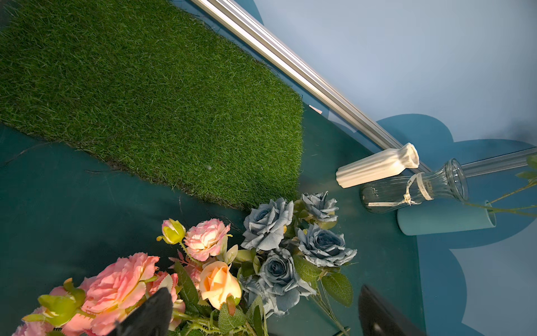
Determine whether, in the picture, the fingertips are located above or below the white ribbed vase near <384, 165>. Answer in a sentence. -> In the picture, the fingertips are below the white ribbed vase near <384, 165>.
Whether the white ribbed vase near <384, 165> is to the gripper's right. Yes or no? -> yes
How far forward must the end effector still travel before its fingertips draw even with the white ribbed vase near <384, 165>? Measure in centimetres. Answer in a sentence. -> To be level with the white ribbed vase near <384, 165>, the gripper must still advance 32.6 centimetres.
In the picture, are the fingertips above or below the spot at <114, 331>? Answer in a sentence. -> In the picture, the fingertips are above the spot at <114, 331>.
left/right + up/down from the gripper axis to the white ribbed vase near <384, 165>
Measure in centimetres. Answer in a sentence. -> The gripper should go 26.7 centimetres to the right and 6.8 centimetres down.
